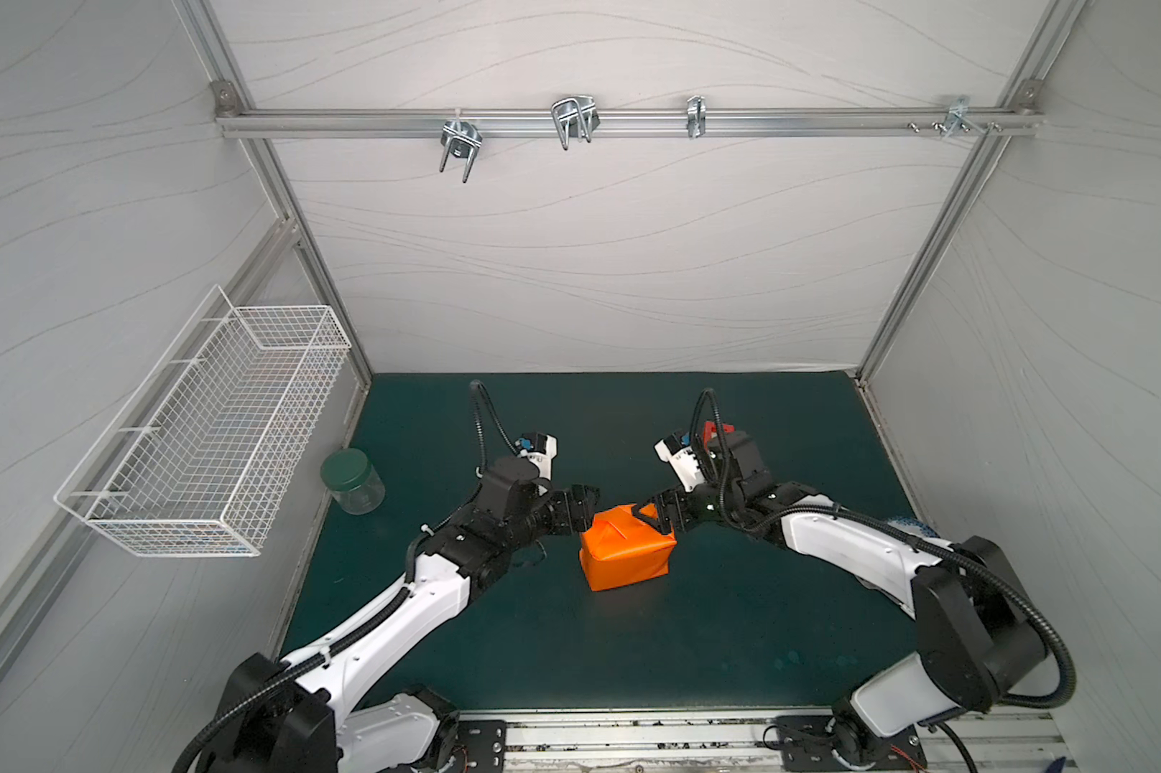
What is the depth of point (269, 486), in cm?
62.1
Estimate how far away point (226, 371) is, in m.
0.76
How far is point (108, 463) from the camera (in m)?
0.59
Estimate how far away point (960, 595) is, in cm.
45.6
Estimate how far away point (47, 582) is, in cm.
51.3
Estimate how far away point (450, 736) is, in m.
0.67
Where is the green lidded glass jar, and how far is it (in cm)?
(358, 487), 94.0 cm
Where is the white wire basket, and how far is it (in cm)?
(203, 455), 70.0 cm
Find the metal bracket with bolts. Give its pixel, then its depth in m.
(959, 118), 0.786 m
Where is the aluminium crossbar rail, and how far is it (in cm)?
(991, 122), 81.6 cm
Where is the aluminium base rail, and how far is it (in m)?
(674, 747), 0.765 m
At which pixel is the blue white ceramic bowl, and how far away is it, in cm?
(909, 525), 93.9 cm
